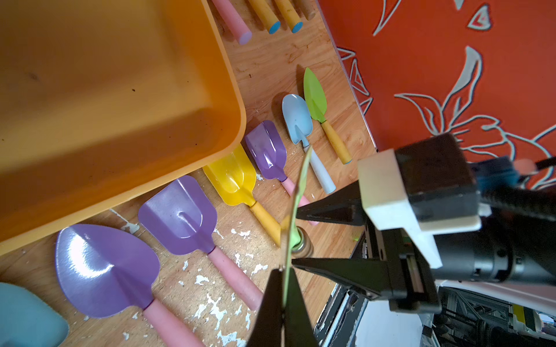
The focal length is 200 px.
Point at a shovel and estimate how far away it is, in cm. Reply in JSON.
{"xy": [178, 217], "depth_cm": 23.9}
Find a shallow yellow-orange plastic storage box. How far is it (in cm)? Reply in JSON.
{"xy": [122, 110], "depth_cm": 22.6}
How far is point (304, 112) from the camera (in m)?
0.398
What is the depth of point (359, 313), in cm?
46.2
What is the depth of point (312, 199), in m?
0.410
